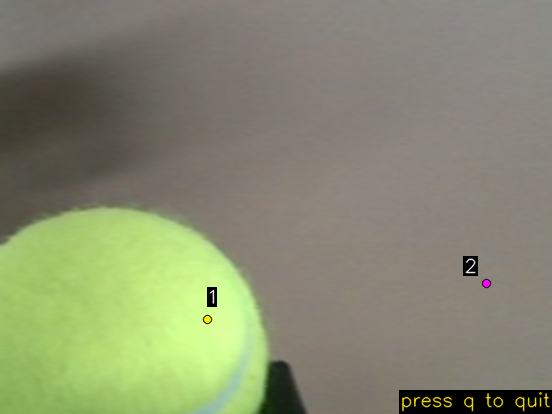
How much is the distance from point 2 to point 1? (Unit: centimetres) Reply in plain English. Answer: About 39.5 cm.
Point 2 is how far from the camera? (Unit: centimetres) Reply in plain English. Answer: About 50.6 cm from the camera.
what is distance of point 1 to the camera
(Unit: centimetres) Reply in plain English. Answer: It's 14.0 cm away.
